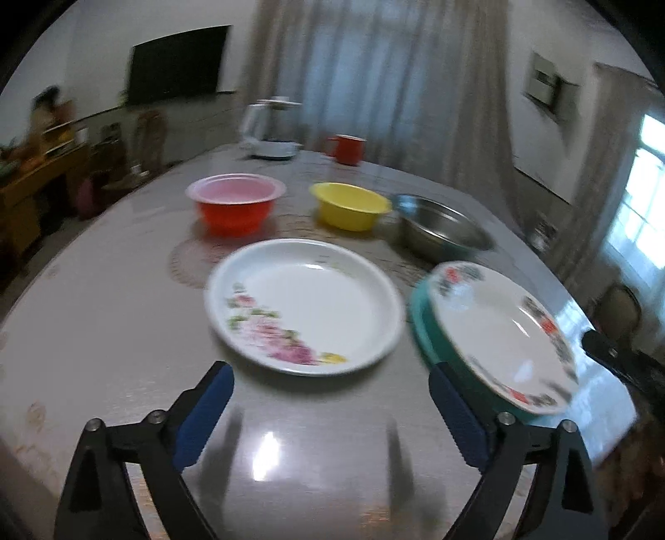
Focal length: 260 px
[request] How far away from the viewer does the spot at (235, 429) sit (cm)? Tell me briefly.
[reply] Somewhere near 13.4 centimetres.
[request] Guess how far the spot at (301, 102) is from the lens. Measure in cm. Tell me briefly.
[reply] About 144.6 centimetres from the camera.
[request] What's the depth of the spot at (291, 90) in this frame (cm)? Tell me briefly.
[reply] 138.8 centimetres from the camera.
